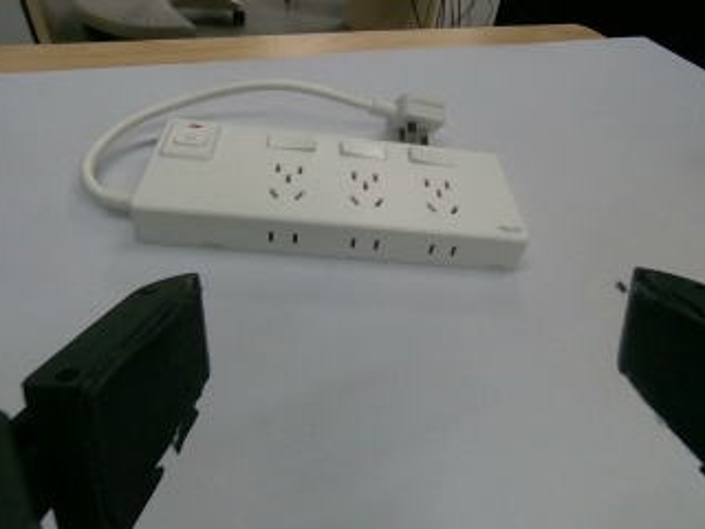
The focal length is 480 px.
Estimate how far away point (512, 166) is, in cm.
36.3
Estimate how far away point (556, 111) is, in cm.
44.5
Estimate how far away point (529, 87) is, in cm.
47.7
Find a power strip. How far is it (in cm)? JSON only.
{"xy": [258, 190], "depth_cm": 25.9}
